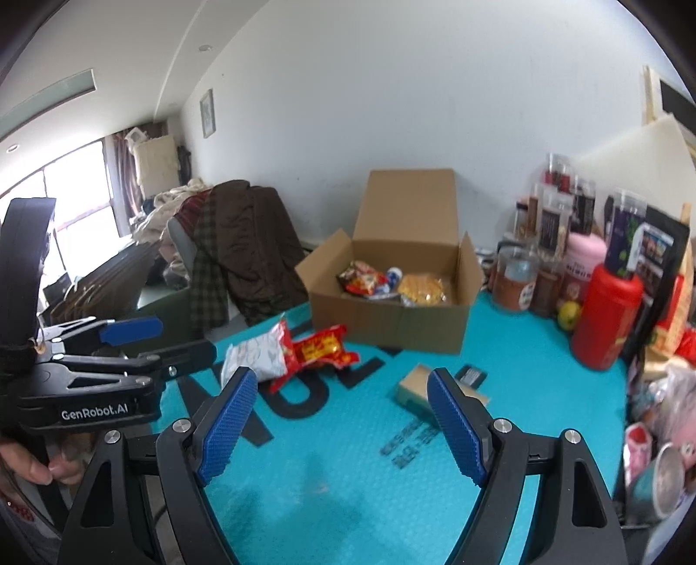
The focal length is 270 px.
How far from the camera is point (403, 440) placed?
25.7 cm

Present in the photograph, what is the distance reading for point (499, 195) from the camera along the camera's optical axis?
20.90 inches

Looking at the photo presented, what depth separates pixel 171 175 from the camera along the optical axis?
226.6cm

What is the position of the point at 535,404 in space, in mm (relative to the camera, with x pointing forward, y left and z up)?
(259, -248, -139)

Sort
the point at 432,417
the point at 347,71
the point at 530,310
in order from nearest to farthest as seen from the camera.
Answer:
the point at 432,417 < the point at 530,310 < the point at 347,71

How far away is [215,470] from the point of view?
0.065 meters

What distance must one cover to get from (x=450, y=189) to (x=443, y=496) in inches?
23.88

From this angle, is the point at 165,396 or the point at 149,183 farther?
the point at 149,183

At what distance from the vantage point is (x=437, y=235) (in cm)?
52.3

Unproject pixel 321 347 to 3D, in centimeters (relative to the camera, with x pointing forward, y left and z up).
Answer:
(36.1, 2.9, -7.0)

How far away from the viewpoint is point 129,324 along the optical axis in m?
0.161

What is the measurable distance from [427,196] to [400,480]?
57.0cm

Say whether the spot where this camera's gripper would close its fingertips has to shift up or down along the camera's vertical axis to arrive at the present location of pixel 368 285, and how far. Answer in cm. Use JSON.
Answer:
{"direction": "up", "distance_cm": 5.7}

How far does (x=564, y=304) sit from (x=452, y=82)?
1.868 feet

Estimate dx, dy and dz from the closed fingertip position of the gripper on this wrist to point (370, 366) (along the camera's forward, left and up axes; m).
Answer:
(0.235, -0.037, -0.060)

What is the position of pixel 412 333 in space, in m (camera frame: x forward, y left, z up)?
(0.363, -0.097, -0.051)

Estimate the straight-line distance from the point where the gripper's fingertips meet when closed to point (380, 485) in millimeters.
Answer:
175

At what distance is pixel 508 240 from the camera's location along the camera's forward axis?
0.491 metres

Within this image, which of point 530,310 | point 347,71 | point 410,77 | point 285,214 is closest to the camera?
point 530,310

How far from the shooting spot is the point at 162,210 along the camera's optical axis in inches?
61.83

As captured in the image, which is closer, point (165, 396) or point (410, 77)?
point (165, 396)

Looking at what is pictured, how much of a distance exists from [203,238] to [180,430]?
2.782 feet

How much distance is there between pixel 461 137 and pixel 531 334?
19.12 inches

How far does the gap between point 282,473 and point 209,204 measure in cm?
85.6

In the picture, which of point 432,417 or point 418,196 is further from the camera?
point 418,196

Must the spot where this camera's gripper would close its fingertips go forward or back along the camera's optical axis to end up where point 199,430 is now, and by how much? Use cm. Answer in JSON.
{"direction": "back", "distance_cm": 6.0}

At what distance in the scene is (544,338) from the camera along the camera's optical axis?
1.177ft
